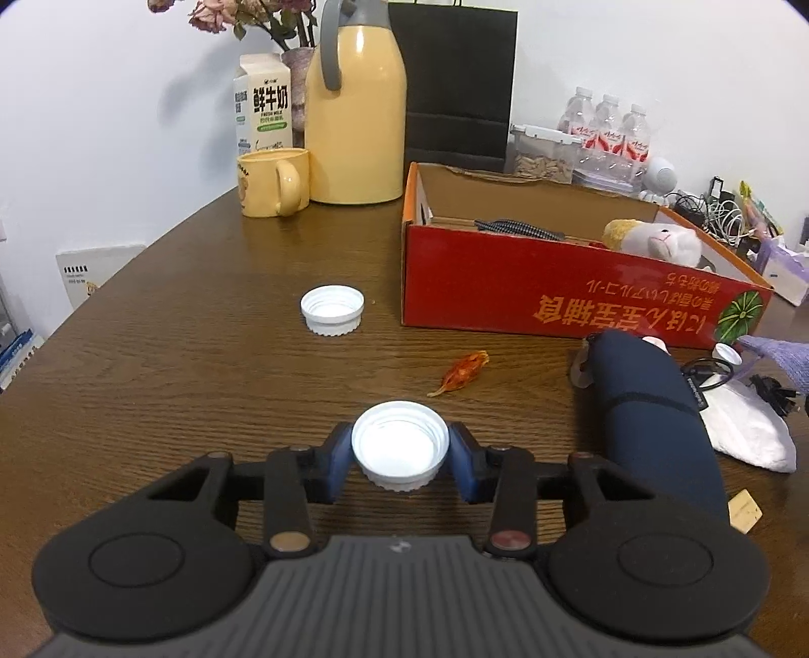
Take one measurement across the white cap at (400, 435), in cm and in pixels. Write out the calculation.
Real size ≈ 3.8 cm
Edge pixels: (392, 490), (406, 401)
Apparent size = √((406 − 392)² + (490 − 401)²) = 90 px
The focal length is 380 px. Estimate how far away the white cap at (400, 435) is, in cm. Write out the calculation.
Distance = focal length × real size / apparent size = 380 × 3.8 / 90 = 16.0 cm
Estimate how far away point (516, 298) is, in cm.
23.2
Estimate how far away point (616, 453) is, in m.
0.137
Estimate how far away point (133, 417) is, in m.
0.172
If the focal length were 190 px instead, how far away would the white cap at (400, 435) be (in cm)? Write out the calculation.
Distance = focal length × real size / apparent size = 190 × 3.8 / 90 = 8.0 cm
